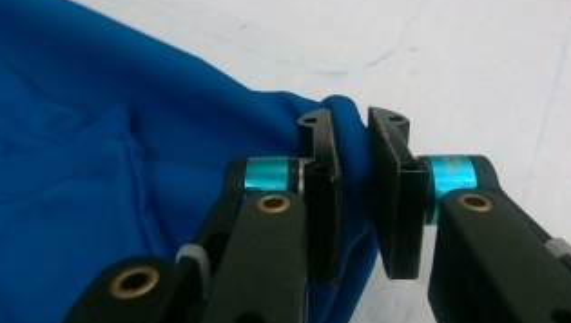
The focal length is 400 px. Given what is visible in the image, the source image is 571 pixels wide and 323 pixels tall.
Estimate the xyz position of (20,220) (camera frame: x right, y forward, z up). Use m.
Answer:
(-0.093, 0.145, -0.021)

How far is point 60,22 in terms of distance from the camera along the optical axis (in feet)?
0.566

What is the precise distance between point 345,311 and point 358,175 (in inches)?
1.59

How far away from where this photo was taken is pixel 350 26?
0.644ft

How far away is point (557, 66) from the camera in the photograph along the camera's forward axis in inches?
6.73

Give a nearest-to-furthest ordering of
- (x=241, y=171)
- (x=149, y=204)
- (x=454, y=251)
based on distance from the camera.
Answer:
(x=454, y=251) < (x=241, y=171) < (x=149, y=204)

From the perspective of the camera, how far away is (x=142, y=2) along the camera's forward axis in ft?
0.723

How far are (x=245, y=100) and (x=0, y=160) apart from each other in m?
0.105

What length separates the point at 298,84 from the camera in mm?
177

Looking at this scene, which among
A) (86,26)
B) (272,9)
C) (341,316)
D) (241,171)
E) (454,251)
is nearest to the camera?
(454,251)

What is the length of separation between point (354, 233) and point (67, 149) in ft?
0.424

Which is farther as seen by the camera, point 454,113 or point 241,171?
point 454,113

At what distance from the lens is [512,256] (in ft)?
0.187

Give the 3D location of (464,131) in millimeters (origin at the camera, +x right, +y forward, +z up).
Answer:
(73, 156, 12)

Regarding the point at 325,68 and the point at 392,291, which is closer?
the point at 392,291

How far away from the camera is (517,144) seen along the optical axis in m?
0.150

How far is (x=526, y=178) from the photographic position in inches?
5.60

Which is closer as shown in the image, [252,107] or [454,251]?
[454,251]

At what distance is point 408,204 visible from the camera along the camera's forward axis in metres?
0.082

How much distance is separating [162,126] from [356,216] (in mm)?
102

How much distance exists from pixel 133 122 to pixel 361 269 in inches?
4.54

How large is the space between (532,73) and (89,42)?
194mm

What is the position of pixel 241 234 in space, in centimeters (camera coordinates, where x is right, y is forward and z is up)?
(-0.7, 6.4, -1.2)
